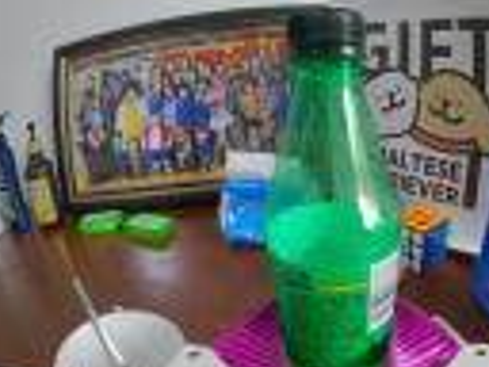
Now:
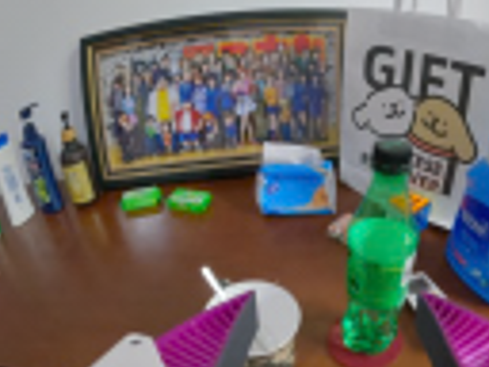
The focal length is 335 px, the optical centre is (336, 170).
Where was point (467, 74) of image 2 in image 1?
[480, 32]
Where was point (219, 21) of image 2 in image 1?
[193, 23]
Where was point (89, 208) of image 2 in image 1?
[53, 230]
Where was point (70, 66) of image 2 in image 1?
[45, 80]
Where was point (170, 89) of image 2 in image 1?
[139, 102]
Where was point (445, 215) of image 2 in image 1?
[470, 237]
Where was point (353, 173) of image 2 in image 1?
hidden
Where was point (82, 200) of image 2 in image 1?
[45, 220]
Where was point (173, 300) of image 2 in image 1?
hidden
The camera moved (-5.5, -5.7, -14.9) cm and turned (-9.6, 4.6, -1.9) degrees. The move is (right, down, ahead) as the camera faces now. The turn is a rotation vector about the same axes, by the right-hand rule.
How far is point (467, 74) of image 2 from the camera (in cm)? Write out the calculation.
In image 1: (480, 32)
Lens distortion: too large to triangulate
Estimated depth ≈ 44.8 cm
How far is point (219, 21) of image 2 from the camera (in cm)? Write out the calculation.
In image 1: (193, 23)
Lens distortion: too large to triangulate
Estimated depth ≈ 60.1 cm
